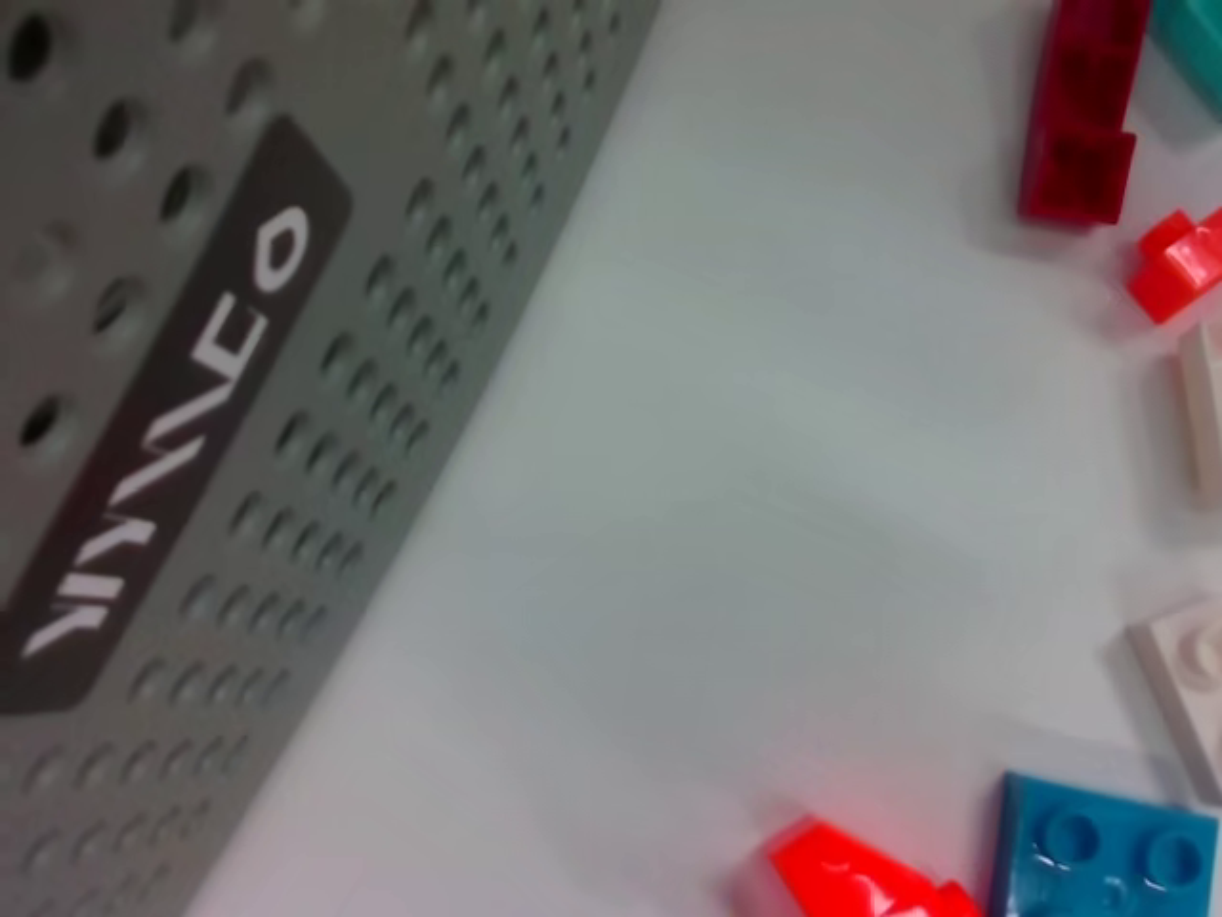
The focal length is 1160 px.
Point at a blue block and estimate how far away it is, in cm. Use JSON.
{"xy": [1079, 851], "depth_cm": 18.4}
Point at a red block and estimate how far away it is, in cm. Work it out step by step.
Pixel: (1079, 151)
Endpoints: (1034, 101), (1123, 113)
Apparent span = sqrt((1123 - 1034)**2 + (113 - 101)**2) = 90 px
Actual span ~ 1.5 cm
Distance from the camera = focal length * actual span / apparent span = 1160 * 1.5 / 90 = 19.3 cm
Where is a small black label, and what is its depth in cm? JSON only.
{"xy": [134, 497], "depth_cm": 10.6}
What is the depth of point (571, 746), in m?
0.200
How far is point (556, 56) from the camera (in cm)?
16.0
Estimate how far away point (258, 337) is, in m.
0.113
